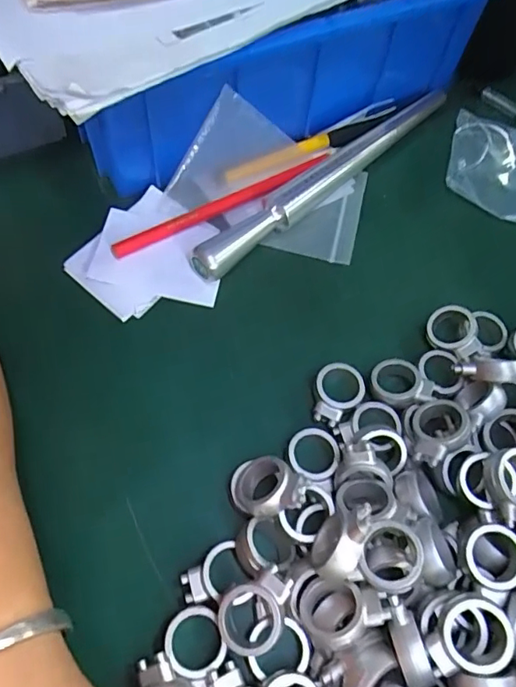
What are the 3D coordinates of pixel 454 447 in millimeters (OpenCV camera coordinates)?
(92, 49, 239)

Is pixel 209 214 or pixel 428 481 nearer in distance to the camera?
pixel 428 481

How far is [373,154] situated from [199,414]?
0.212 m

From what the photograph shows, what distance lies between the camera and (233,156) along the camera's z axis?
0.325m

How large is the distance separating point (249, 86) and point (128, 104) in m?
0.073

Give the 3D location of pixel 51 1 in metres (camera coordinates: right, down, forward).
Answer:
(-0.108, -0.178, 0.267)

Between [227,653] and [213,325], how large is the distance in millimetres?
160

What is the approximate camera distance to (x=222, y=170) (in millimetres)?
326

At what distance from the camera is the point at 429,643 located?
19.5 centimetres

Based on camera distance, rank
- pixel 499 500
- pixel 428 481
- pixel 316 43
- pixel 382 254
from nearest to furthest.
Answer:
pixel 499 500 → pixel 428 481 → pixel 316 43 → pixel 382 254

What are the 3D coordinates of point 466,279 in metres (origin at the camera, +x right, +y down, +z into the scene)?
(0.141, -0.043, 0.345)

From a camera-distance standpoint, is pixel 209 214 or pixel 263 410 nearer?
pixel 263 410

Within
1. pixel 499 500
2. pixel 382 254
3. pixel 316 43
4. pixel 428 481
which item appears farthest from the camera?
pixel 382 254

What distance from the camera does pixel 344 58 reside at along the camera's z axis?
0.306 meters

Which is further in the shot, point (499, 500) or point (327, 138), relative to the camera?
point (327, 138)

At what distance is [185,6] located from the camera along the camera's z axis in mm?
269

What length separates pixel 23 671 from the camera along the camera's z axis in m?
0.152

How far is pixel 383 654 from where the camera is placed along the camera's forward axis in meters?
0.193

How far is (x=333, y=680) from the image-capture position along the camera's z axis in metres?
0.196

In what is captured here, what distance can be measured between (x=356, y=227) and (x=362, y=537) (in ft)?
0.662

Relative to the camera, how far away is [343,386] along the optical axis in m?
0.266

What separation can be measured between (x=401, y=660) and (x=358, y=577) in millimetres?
32

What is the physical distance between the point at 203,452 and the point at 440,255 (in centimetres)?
21.2
